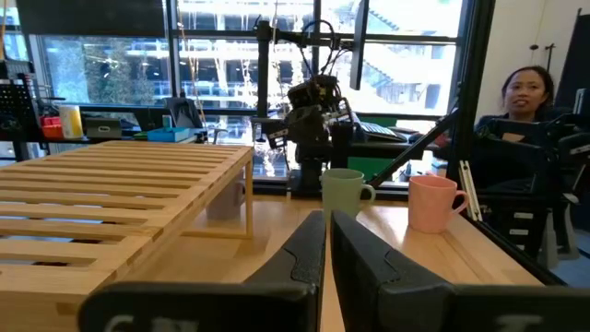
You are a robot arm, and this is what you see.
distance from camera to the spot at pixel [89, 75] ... 115.8 inches
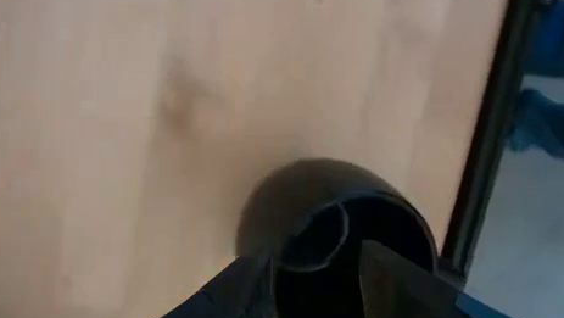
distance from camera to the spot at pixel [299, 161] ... 11.3 inches
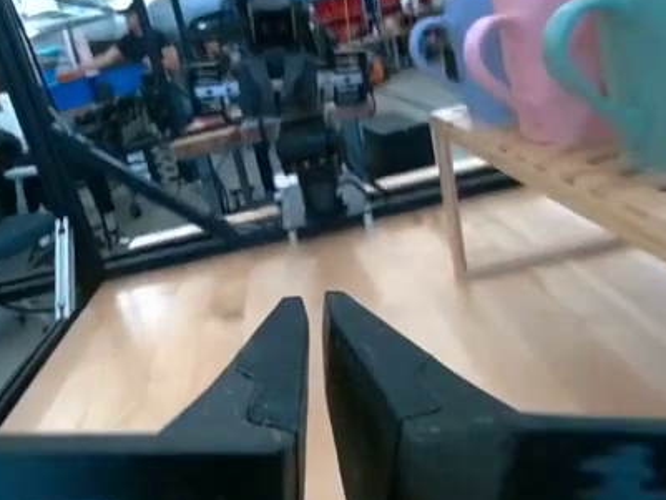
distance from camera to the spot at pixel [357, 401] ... 3.1 inches
